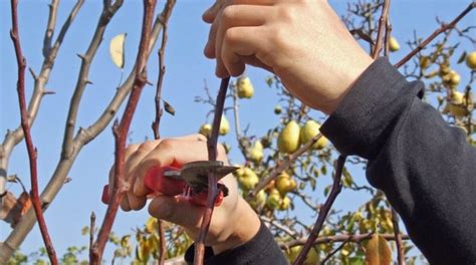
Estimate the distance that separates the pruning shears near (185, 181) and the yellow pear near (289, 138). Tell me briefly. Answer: Around 2.6 metres.
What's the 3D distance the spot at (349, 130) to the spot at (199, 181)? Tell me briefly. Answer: Best guess: 0.2 metres.
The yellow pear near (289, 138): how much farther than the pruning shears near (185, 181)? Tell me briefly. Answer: Looks like 2.6 metres.
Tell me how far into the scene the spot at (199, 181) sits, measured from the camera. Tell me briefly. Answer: Looks like 1.4 metres.
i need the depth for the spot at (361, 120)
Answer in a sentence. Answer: The camera is 1.4 metres from the spot at (361, 120).
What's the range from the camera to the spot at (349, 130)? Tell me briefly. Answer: 1.5 metres, roughly.
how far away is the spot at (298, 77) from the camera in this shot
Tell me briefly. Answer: Estimated at 1.4 metres.
